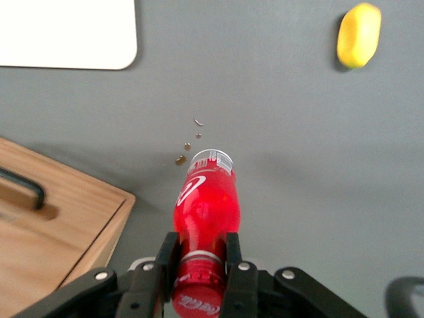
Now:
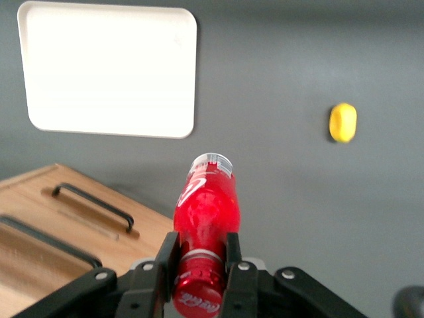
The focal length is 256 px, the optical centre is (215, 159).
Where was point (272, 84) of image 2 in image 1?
out of view
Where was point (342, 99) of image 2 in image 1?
[357, 0]
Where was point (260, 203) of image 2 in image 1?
[240, 162]
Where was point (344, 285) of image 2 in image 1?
[349, 262]
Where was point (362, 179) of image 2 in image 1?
[379, 124]
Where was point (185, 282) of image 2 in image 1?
moved
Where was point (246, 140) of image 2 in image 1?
[217, 71]
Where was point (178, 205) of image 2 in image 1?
moved
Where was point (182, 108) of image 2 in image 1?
[117, 22]
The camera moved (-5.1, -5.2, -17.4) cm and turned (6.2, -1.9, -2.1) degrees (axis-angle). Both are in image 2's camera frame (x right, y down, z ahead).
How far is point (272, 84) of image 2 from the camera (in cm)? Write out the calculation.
In image 1: out of view, so can't triangulate
Depth by eye ≈ 55.7 cm
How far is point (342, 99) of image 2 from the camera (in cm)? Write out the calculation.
In image 1: (357, 0)
Lens distortion: small
Without the rotation = (357, 0) rotated by (-6.2, 1.9, 2.1) degrees = (365, 39)
Shift in y = 39 - 99 = -60 px
Pixels from centre = 39 - 159 = -120 px
Depth = (focal length · move down - pixels from centre · move ahead) / shift = (256 · (-5.2) - (-120) · (-17.4)) / (-60) = (-1331.2 - 2088) / (-60) = -3419.2 / (-60) = 57.0 cm
